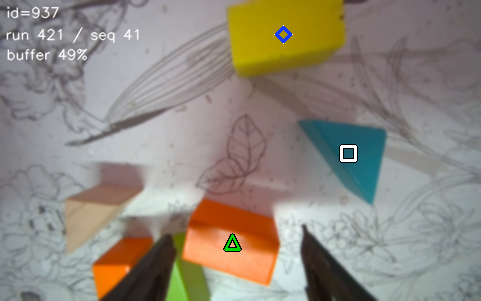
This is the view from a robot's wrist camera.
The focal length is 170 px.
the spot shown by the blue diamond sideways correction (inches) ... right 1.0
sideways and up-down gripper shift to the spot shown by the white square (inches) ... right 2.5 and up 1.7
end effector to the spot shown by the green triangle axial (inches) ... 0.3
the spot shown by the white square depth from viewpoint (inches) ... 3.7
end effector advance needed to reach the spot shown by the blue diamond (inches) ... 1.8
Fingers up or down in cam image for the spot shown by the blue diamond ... up
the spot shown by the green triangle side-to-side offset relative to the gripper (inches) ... left 0.1
